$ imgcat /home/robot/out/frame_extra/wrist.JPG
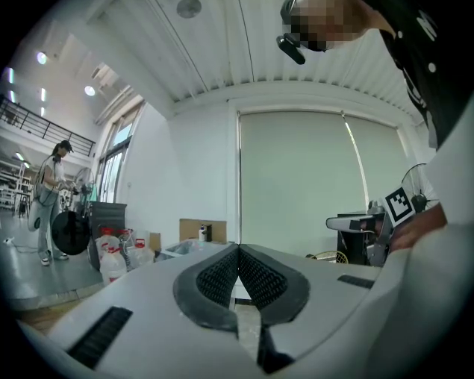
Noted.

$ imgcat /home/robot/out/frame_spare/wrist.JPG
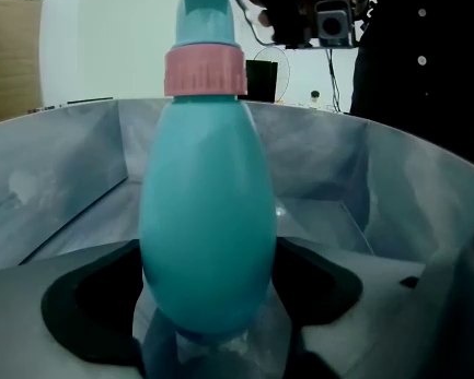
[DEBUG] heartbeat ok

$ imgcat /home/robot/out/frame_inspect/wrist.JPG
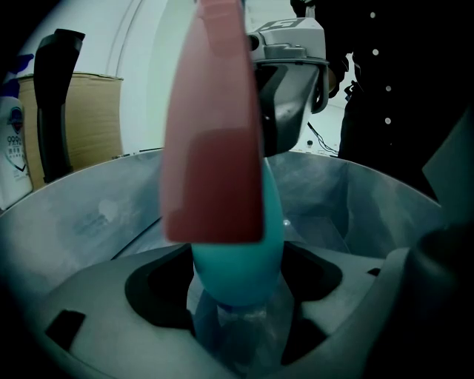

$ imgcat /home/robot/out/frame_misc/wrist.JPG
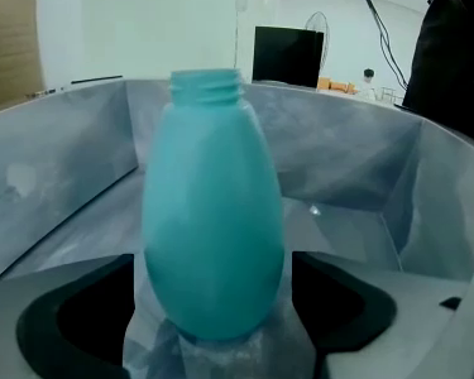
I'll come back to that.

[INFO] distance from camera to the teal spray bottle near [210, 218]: 7 cm
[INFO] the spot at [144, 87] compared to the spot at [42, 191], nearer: the spot at [42, 191]
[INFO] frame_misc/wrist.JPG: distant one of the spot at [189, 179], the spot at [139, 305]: the spot at [139, 305]
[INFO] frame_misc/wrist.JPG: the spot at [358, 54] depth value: 259 cm
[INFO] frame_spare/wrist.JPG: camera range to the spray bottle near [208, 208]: 6 cm
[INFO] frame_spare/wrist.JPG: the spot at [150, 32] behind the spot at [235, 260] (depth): 43 cm
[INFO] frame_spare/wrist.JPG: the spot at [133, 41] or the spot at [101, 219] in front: the spot at [101, 219]
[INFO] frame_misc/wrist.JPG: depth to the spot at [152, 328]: 12 cm
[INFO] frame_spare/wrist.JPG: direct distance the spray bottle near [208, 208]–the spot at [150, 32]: 95 cm
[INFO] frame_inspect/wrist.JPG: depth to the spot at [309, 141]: 250 cm
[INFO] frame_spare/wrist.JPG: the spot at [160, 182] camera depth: 6 cm
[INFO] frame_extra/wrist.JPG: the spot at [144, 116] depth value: 186 cm
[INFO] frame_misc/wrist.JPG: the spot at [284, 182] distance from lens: 24 cm
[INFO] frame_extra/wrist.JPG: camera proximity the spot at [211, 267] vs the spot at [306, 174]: the spot at [211, 267]
